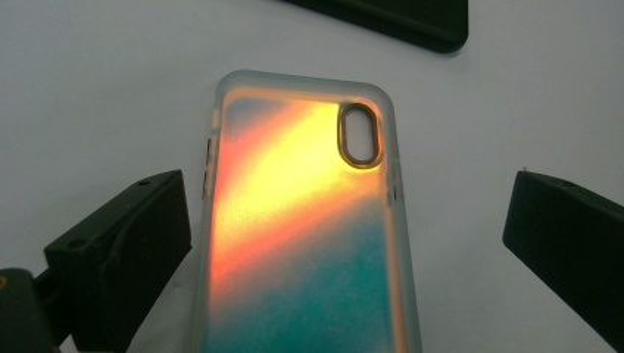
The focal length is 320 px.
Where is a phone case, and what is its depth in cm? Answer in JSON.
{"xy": [306, 278], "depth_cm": 11.5}
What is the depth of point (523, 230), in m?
0.087
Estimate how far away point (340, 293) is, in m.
0.116
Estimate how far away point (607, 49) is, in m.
0.205
